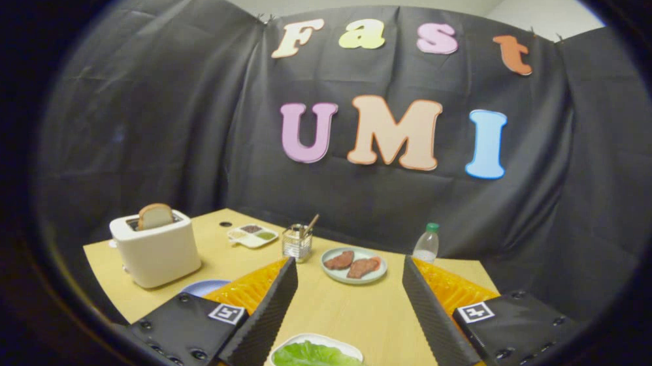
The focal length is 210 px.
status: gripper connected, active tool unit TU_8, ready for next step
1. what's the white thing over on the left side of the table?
it's a toaster with a slice of bread sticking out.
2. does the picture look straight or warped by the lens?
it's warped by a wide fisheye lens, with dark rounded edges.
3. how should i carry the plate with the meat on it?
keep it level, grip the rim
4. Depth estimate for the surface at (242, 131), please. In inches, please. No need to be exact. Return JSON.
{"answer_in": 43}
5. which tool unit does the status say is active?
the active tool unit is TU_8.
